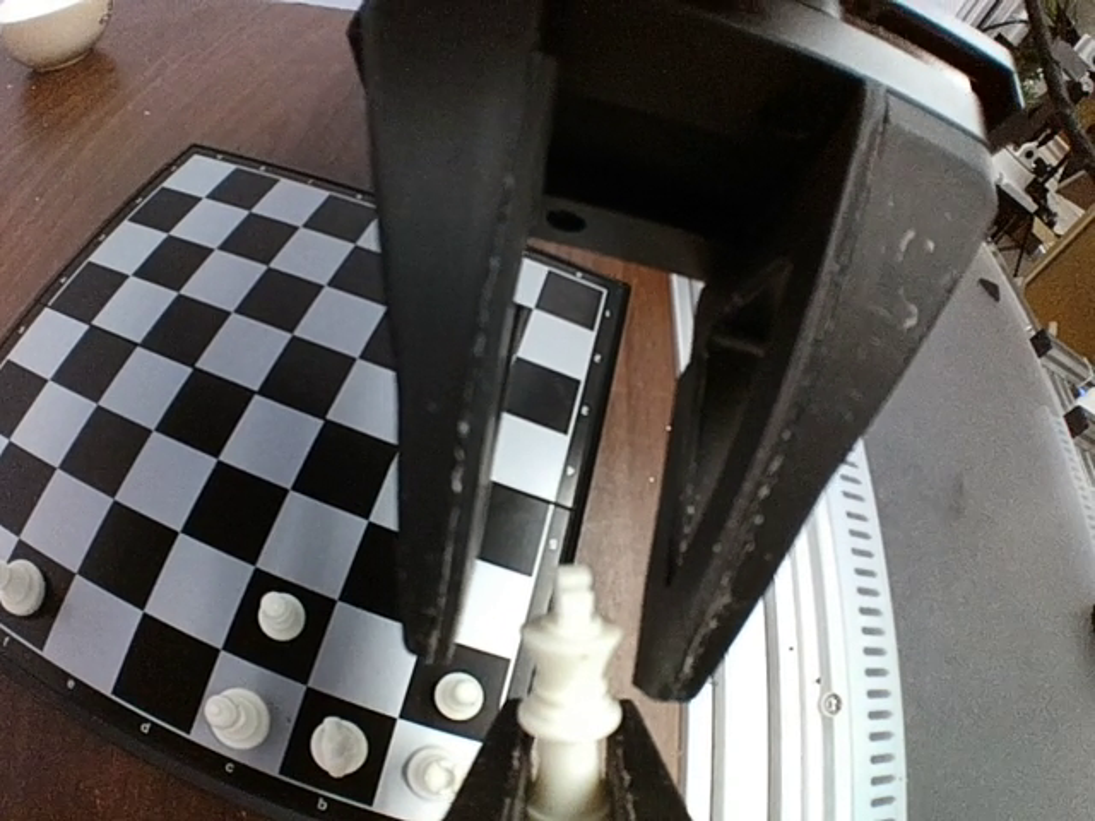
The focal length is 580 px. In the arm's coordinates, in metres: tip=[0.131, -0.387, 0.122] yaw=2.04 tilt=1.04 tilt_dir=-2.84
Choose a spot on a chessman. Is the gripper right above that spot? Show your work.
Chessman: at (574, 661)
Spot straight below the gripper: (569, 725)
Error right in the picture: about -0.010 m
Error up in the picture: about 0.005 m
Picture right, in the arm's axes = (cos(yaw), sin(yaw)) = (cos(2.04), sin(2.04)) = (-0.452, 0.892)
Picture up, in the arm's axes = (-sin(yaw), cos(yaw)) = (-0.892, -0.452)
Move = error right * picture right + error up * picture up = -0.010 * (-0.452, 0.892) + 0.005 * (-0.892, -0.452) = (0.000, -0.011) m
New position = tip + move = (0.131, -0.387) + (0.000, -0.011) = (0.131, -0.398) m
Distance to move = sqrt(0.000^2 + (-0.011)^2) = 0.011 m
Lined up (within 0.02 m)? 0.011 < 0.02, so yes
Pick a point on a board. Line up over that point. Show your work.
Board: at (223, 394)
Spot straight below the gripper: (569, 725)
Error right in the picture: about -0.118 m
Error up in the picture: about 0.114 m
Picture right, in the arm's axes = (cos(yaw), sin(yaw)) = (cos(2.04), sin(2.04)) = (-0.452, 0.892)
Picture up, in the arm's axes = (-sin(yaw), cos(yaw)) = (-0.892, -0.452)
Move = error right * picture right + error up * picture up = -0.118 * (-0.452, 0.892) + 0.114 * (-0.892, -0.452) = (-0.048, -0.157) m
New position = tip + move = (0.131, -0.387) + (-0.048, -0.157) = (0.083, -0.544) m
Distance to move = sqrt((-0.048)^2 + (-0.157)^2) = 0.164 m
Lined up already (within 0.02 m)? 0.164 >= 0.02, so no
